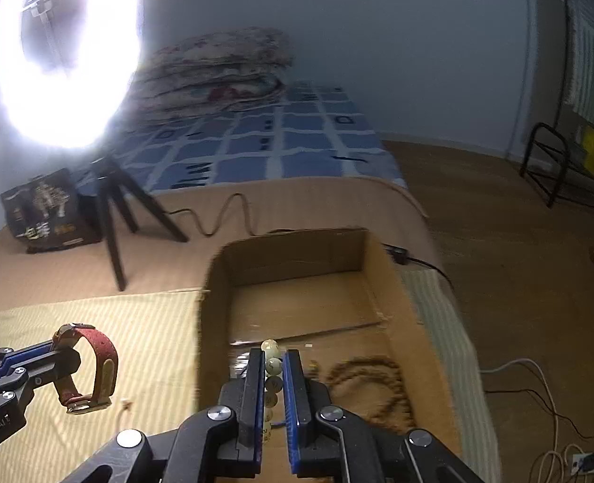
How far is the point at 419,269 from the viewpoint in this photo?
0.349m

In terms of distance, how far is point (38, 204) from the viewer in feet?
1.187

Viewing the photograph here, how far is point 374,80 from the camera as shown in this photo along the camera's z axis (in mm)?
1335

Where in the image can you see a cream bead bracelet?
(271, 366)

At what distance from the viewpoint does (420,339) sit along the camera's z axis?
20.9cm

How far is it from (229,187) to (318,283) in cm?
27.7

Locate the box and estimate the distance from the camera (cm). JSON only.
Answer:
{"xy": [214, 283], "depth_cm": 26.9}

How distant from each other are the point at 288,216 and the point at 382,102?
130.9cm

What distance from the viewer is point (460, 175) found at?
4.147 ft

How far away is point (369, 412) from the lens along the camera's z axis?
20.7 centimetres

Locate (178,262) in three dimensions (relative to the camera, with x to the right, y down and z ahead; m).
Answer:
(-0.162, 0.027, 0.373)

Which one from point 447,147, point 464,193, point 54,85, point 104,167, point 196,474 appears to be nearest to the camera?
point 196,474

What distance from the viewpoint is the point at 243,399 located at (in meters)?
0.078

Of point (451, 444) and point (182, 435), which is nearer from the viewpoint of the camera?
point (182, 435)

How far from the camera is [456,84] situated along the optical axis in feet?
4.228

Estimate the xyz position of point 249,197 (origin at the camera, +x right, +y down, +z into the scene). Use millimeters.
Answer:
(-78, -74, 480)

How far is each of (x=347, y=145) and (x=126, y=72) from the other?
0.565 metres

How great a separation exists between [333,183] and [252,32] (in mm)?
719

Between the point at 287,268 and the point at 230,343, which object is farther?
the point at 287,268
